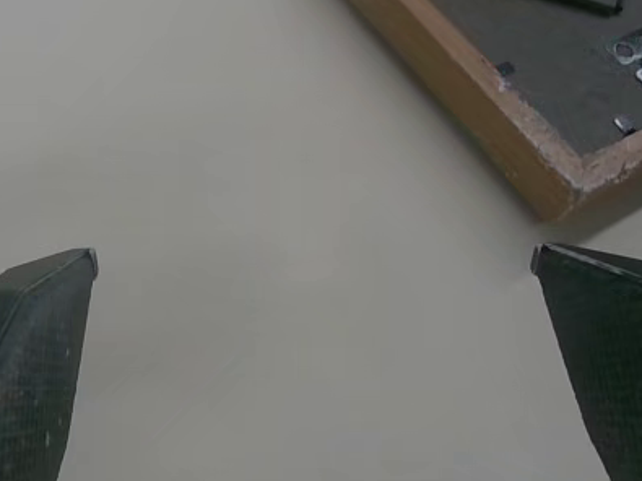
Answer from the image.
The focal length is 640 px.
Input: How much larger is the depth of pixel column 506, row 69 than that of pixel column 611, row 374 (inches)? Round it.
Output: 5 inches
Input: Say the depth of pixel column 64, row 421. (Unit: inches) Round it.
Output: 3 inches
Input: If you stretched a string from pixel column 506, row 69 straight to pixel column 542, row 231, how long would it be (inches)? Round it.
Output: 2 inches
Input: In this photo, does pixel column 43, row 262 lie less than 5 inches from the point the shot was taken from? Answer yes or no.
Output: yes
